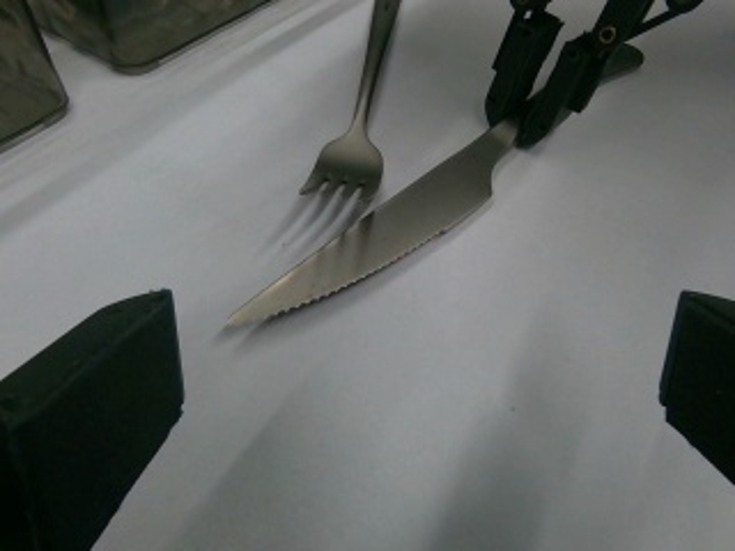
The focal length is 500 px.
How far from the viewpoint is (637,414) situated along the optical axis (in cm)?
13.2

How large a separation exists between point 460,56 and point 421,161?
0.079 m

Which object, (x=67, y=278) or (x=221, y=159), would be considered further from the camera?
(x=221, y=159)

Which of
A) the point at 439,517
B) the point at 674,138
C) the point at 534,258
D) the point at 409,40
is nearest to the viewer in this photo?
the point at 439,517

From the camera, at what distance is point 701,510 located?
119mm

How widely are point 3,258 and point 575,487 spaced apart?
16.6 centimetres

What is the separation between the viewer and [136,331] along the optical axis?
7.4 cm

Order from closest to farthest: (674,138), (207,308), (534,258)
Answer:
(207,308) → (534,258) → (674,138)

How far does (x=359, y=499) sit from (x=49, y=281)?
0.340ft

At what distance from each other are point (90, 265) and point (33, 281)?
15 millimetres

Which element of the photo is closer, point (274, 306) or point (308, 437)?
point (308, 437)

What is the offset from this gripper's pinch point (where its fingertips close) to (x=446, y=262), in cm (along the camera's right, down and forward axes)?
(1.3, -1.2, 4.4)

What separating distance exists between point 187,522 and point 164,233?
84mm

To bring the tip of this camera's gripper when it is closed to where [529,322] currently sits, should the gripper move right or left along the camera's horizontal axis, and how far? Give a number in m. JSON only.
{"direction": "right", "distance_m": 0.036}

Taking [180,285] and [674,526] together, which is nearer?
[674,526]

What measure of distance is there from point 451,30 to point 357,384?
0.191 meters

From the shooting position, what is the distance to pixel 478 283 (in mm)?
153

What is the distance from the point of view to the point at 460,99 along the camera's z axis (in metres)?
0.210

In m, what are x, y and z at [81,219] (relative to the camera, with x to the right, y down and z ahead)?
(-0.088, -0.017, 0.154)

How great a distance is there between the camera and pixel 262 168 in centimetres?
17.4

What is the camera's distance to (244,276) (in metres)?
0.147

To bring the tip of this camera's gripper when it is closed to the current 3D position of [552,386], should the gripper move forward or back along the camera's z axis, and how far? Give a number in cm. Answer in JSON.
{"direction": "forward", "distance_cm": 2.2}

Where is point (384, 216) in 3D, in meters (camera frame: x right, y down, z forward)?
(0.006, -0.019, 0.160)

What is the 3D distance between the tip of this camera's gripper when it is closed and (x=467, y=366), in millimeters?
33

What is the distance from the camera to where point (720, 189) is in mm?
191

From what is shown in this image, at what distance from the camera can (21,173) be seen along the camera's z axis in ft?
0.535

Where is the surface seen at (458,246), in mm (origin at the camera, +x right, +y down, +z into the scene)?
(29, -9, 161)
